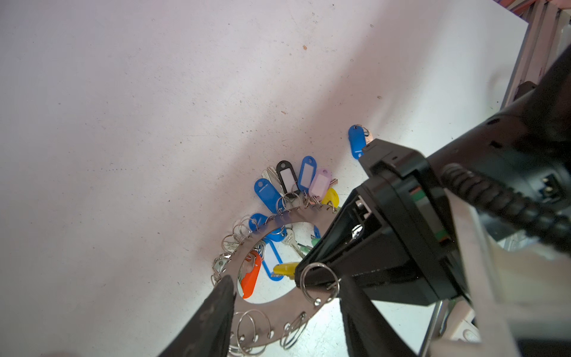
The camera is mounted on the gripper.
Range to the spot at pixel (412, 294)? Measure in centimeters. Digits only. 11
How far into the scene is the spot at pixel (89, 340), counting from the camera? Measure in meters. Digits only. 0.21
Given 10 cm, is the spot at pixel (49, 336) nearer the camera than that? No
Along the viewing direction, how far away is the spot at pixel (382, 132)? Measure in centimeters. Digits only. 30
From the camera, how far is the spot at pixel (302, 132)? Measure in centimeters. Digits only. 28
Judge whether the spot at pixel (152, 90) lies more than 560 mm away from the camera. No
